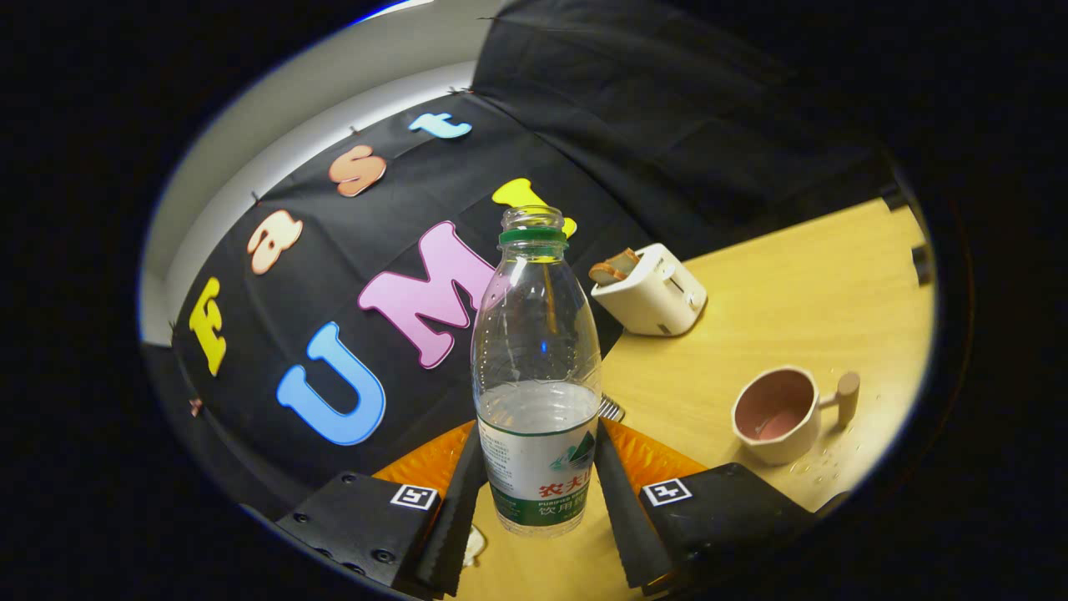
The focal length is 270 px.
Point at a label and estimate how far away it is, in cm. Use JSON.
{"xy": [541, 480], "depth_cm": 9.8}
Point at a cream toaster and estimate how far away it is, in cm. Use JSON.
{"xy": [654, 292], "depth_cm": 45.6}
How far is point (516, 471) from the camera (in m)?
0.100
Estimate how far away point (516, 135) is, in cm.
85.5
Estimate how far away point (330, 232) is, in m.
0.573
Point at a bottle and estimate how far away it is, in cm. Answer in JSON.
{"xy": [536, 376], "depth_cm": 10.1}
